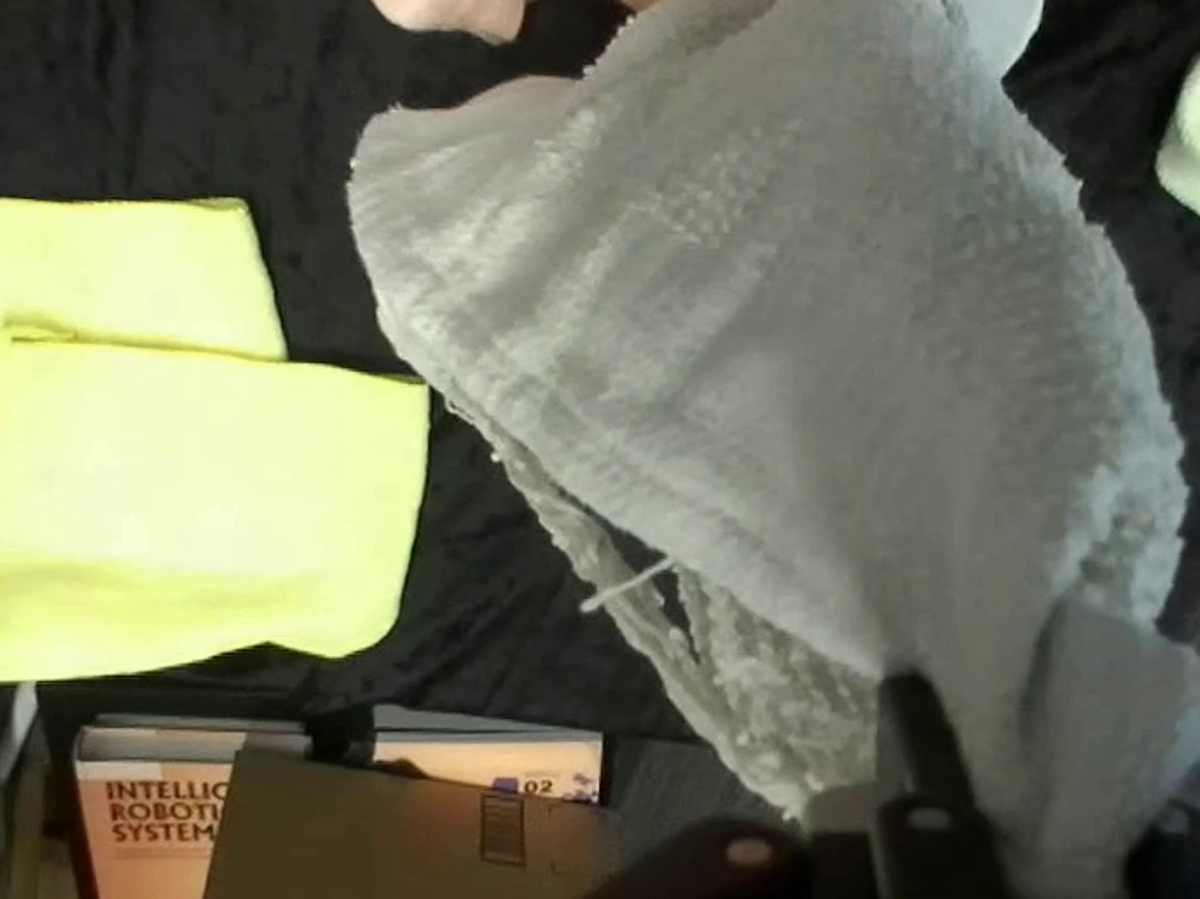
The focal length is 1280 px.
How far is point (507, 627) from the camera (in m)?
0.602
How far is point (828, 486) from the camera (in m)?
0.166
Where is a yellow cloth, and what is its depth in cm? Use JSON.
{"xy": [151, 480], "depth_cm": 51.0}
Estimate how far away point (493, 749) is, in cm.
115.9
